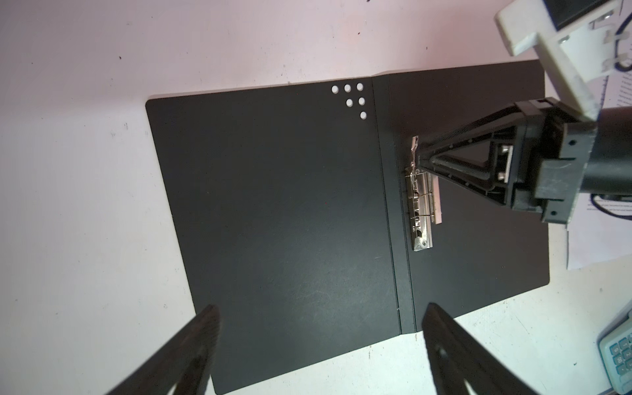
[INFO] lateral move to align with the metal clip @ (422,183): 13.1cm to the right
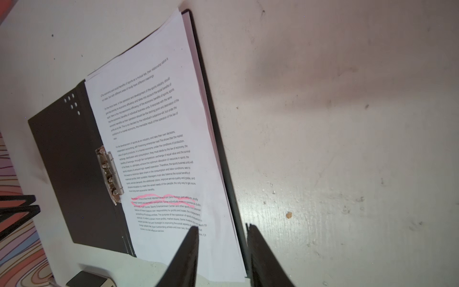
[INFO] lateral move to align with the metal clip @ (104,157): 20.5cm to the left
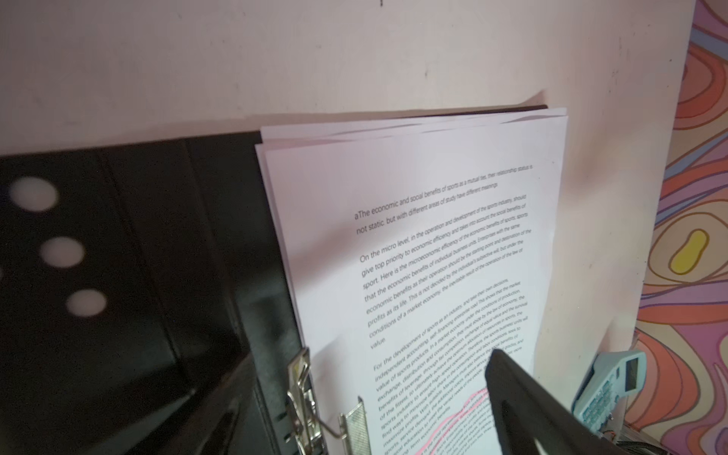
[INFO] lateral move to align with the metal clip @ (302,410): 2.8cm to the left
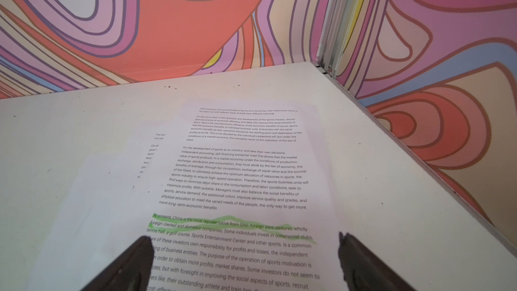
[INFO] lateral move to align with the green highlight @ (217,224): 2.2cm to the left
